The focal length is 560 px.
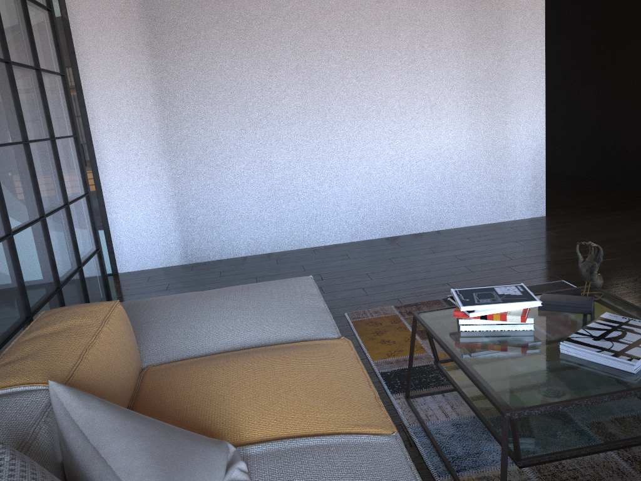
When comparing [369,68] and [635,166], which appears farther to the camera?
[635,166]

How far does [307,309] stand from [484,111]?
3.31 m

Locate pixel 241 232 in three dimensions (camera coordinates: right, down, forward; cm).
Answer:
(-69, -10, 488)

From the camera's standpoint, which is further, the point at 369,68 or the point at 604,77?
the point at 604,77

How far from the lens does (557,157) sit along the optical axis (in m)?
7.63

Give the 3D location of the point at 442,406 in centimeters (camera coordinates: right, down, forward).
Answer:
(49, 65, 221)

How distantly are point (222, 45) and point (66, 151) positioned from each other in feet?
5.76

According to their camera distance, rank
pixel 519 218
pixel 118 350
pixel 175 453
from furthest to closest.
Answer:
1. pixel 519 218
2. pixel 118 350
3. pixel 175 453

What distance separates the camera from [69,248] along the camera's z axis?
315 cm

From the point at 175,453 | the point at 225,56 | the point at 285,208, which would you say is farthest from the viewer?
the point at 285,208

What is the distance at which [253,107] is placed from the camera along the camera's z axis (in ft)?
15.3

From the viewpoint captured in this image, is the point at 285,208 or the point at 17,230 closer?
the point at 17,230

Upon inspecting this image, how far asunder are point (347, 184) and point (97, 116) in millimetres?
2149

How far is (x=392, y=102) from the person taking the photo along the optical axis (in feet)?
15.8

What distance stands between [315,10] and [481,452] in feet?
12.4

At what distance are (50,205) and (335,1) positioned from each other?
2876 millimetres

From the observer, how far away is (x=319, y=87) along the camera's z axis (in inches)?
185

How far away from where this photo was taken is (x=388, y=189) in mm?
4986

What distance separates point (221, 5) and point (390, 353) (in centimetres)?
319

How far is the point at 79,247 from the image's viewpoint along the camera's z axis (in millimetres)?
3324

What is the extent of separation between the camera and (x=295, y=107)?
4.71 meters

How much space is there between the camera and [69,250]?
10.3ft

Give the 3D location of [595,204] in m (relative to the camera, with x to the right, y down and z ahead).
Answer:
(2.75, -0.40, 5.54)
